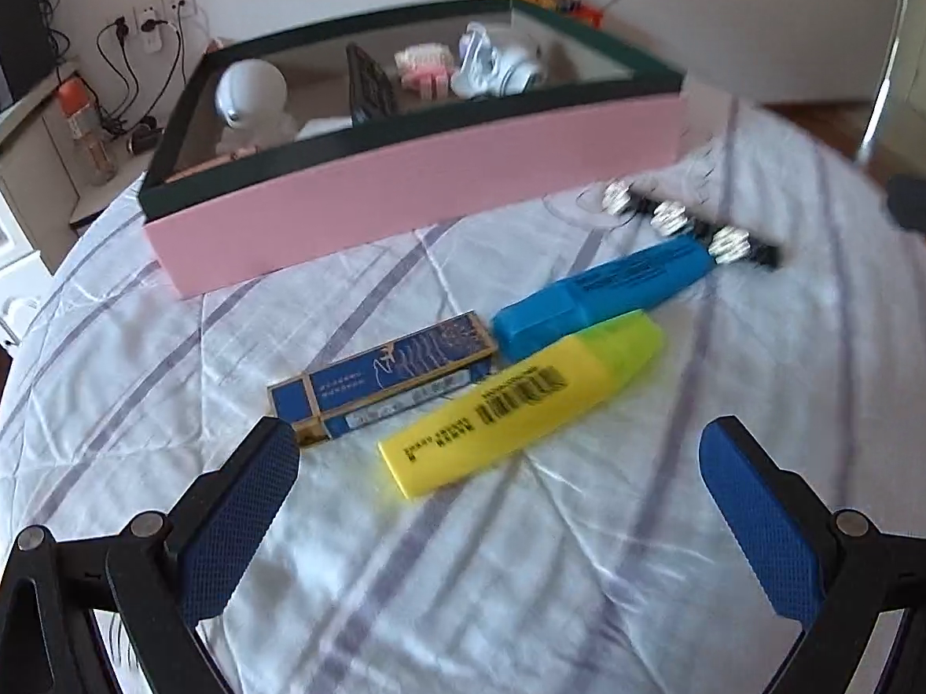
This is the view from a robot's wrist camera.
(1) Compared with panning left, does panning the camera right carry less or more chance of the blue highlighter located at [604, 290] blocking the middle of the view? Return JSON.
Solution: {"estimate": "more"}
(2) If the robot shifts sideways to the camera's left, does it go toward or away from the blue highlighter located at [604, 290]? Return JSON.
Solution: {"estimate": "away from"}
